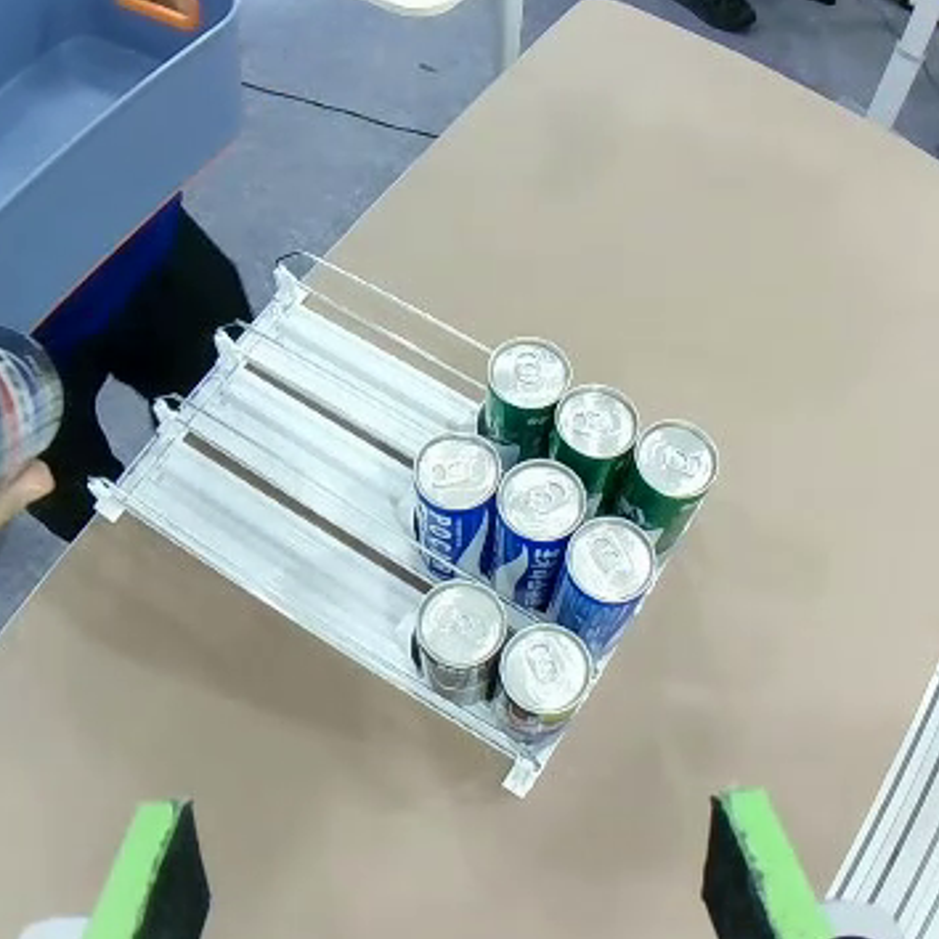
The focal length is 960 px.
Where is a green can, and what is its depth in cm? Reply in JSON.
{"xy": [675, 468], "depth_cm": 55.6}
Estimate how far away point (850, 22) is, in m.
2.29
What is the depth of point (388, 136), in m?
2.08
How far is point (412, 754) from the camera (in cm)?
63.1
